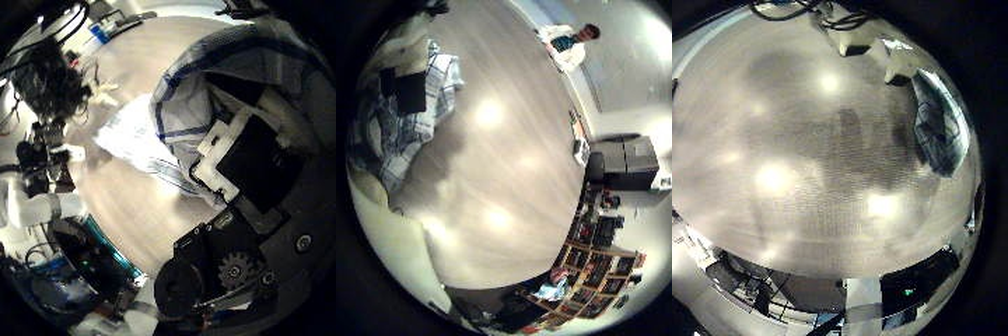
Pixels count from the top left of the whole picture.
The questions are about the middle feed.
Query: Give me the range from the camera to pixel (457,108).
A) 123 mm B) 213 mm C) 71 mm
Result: B)
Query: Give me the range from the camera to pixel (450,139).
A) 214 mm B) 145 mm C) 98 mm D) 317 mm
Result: A)
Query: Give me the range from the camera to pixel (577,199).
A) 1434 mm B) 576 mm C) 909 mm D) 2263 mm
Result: B)
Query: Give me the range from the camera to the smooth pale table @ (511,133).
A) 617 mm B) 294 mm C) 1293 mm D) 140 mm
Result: B)
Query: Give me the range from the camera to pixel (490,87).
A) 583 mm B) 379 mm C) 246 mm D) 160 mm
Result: C)
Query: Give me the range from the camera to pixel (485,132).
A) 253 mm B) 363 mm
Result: A)
